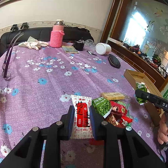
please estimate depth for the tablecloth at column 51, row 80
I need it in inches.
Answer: 8.4 inches
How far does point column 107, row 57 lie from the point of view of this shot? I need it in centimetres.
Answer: 47.5 centimetres
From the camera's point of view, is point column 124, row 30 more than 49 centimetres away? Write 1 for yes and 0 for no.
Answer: 1
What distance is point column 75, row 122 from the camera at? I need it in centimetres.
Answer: 9.9 centimetres
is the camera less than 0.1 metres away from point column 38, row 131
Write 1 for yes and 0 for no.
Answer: 1
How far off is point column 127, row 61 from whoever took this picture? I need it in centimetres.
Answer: 103.0 centimetres
